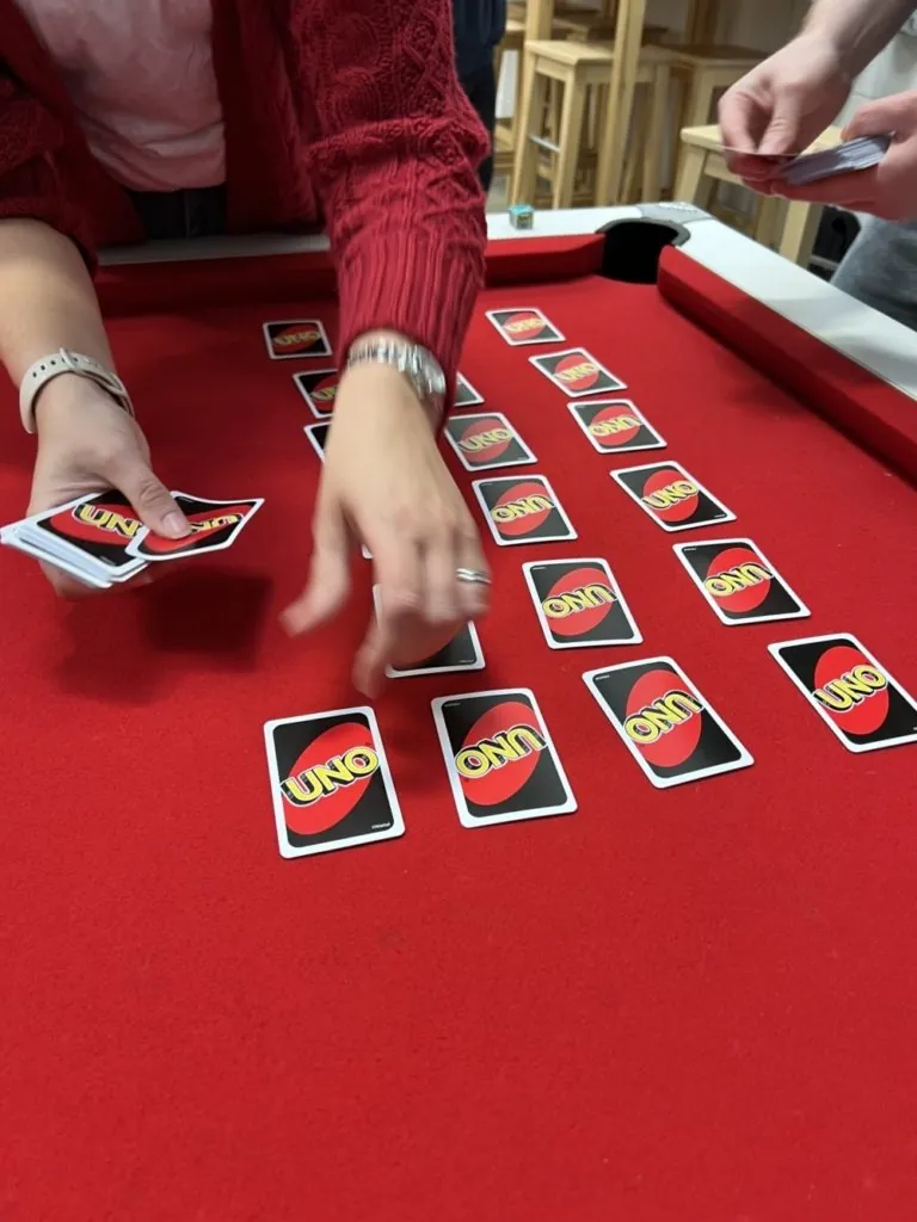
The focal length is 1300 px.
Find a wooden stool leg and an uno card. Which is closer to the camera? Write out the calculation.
Wooden stool leg: pixel (523, 131), depth ≈ 313.6 cm
Uno card: pixel (665, 722), depth ≈ 76.4 cm
Compare the depths: 76.4 < 313.6
Answer: uno card
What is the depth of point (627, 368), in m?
1.15
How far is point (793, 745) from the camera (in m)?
0.76
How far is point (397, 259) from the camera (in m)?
0.85
